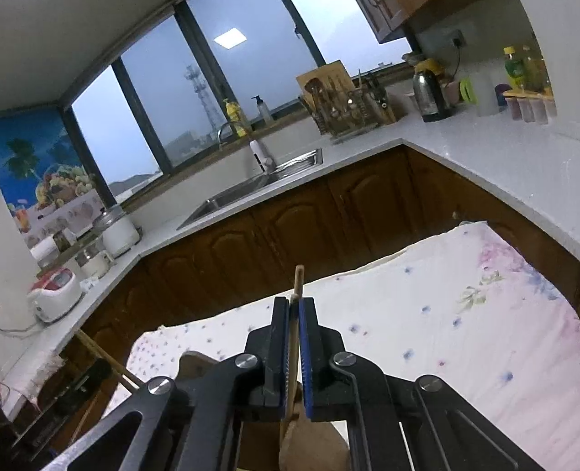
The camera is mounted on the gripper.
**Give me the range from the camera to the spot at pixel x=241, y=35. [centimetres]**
About 142.3 cm.

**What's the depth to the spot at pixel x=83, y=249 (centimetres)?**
Roughly 125.7 cm.

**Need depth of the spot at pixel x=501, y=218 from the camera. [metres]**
Estimated at 0.422 m.

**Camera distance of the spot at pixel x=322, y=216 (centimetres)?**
112.4 cm, roughly.

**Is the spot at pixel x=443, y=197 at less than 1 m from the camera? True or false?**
true

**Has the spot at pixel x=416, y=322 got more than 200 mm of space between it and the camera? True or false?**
true

